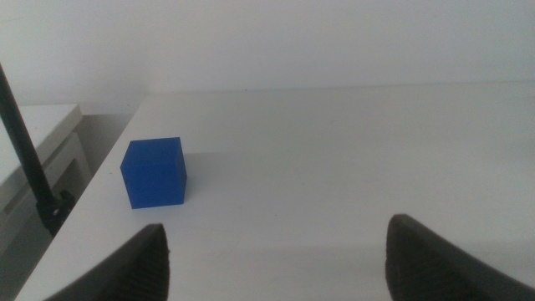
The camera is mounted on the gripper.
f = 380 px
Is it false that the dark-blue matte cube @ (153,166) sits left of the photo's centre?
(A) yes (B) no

(B)

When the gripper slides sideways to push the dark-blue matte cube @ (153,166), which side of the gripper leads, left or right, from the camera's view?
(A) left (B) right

(A)

